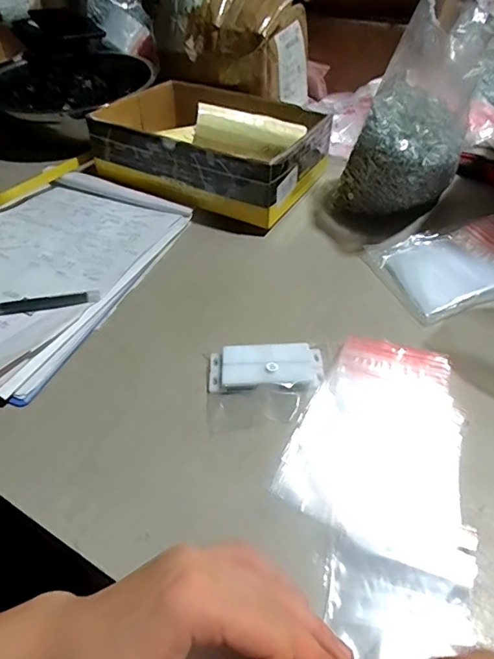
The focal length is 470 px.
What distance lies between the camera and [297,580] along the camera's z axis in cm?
28.0

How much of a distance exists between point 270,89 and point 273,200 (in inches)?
8.97

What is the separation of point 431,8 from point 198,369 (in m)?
0.36

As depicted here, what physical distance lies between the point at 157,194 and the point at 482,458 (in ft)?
1.40

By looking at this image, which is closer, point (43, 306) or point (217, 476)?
point (217, 476)

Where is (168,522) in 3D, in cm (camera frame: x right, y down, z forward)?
(-5.1, 12.6, 30.8)

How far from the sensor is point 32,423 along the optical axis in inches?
14.22

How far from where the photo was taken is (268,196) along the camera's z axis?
493mm

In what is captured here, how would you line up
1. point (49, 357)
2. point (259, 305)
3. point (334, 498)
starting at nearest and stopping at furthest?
point (334, 498) → point (49, 357) → point (259, 305)

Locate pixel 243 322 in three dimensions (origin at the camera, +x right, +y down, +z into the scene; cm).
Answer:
(-0.3, -0.6, 43.1)

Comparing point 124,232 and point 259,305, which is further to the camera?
point 124,232

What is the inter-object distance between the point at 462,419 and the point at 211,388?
18.9 centimetres

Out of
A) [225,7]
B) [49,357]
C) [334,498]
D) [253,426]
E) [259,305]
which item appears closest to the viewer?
[334,498]

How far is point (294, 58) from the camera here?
631mm

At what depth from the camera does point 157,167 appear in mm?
539

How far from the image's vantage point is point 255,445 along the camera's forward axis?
0.35 meters

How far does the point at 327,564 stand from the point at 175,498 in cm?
10.7

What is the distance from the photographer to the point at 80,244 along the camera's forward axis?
0.50 m

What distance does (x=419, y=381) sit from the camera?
1.177 feet

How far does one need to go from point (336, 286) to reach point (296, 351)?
0.10 meters

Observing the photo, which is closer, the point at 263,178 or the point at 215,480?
the point at 215,480

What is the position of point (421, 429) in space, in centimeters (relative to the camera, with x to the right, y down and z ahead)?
(12.5, 7.1, 33.9)

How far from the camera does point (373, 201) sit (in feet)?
1.73
